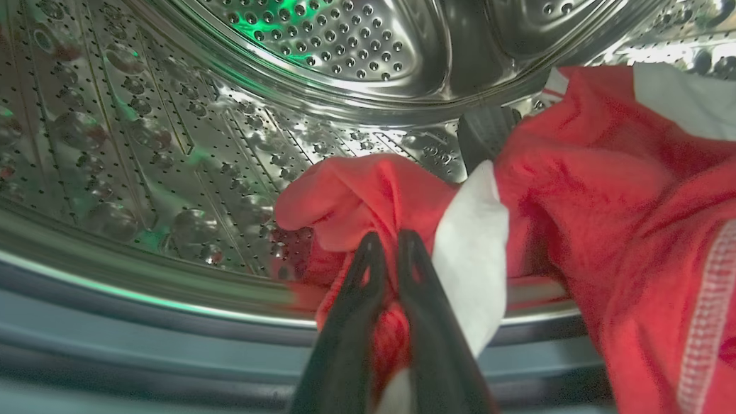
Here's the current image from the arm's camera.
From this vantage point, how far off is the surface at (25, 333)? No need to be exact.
5 inches
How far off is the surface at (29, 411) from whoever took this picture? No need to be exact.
4 inches
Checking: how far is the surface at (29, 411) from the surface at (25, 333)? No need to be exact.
1 inch
